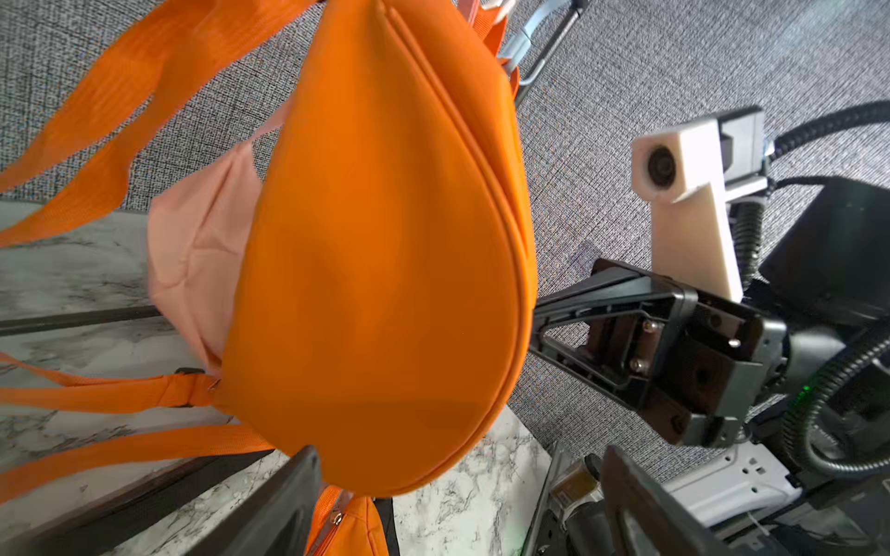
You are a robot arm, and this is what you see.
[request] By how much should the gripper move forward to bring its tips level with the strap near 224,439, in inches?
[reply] 5.5in.
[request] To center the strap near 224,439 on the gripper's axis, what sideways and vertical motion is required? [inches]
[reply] Left: 8.7in / down: 6.7in.
